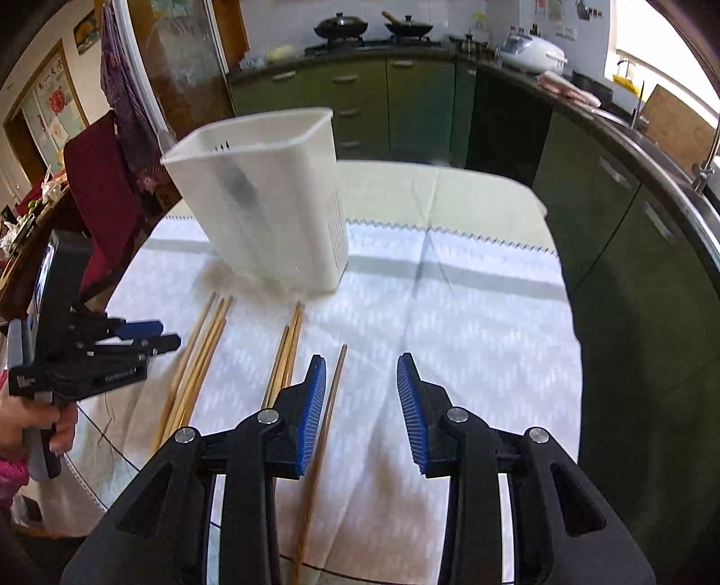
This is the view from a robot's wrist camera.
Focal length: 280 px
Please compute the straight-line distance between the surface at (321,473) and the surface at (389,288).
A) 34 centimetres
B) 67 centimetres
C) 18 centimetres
C
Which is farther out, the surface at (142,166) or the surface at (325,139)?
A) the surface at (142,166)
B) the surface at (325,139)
A
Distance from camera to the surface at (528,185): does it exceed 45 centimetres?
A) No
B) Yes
B
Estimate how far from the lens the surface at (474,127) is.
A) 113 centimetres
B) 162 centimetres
A
